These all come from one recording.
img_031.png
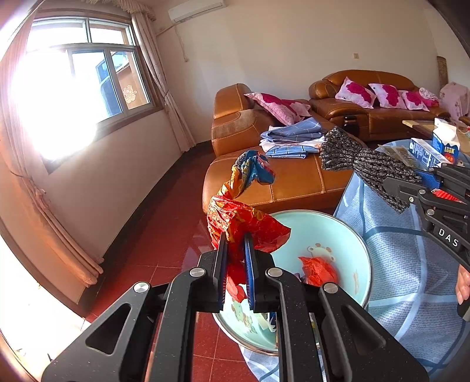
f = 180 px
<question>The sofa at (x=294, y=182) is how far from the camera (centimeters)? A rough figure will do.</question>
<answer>84 centimetres</answer>
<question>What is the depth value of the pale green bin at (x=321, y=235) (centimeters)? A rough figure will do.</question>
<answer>29 centimetres</answer>
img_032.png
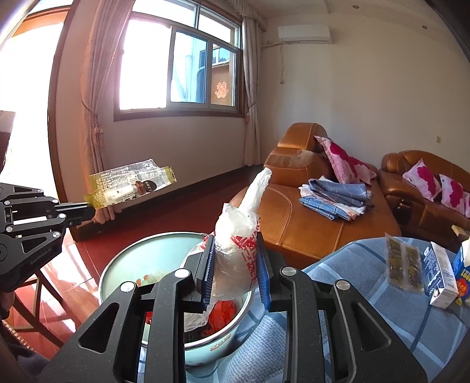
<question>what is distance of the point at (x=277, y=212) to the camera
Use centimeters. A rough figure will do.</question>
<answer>90 centimetres</answer>
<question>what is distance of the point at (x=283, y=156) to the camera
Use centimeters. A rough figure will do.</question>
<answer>124 centimetres</answer>
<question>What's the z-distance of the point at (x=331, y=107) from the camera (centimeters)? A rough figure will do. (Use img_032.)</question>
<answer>206 centimetres</answer>
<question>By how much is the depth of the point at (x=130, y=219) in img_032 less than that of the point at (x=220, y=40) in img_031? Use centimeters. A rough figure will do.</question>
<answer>46 centimetres</answer>
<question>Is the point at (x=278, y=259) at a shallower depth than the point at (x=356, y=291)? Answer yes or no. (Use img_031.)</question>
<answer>no</answer>
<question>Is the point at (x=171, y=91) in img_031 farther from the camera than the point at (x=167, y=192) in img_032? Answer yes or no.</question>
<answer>yes</answer>
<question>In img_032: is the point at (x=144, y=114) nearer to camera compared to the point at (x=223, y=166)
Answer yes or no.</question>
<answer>yes</answer>
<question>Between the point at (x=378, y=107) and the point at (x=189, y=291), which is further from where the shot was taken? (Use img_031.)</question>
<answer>the point at (x=378, y=107)</answer>
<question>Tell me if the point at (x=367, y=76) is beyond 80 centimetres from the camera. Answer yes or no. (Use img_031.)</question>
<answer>yes</answer>
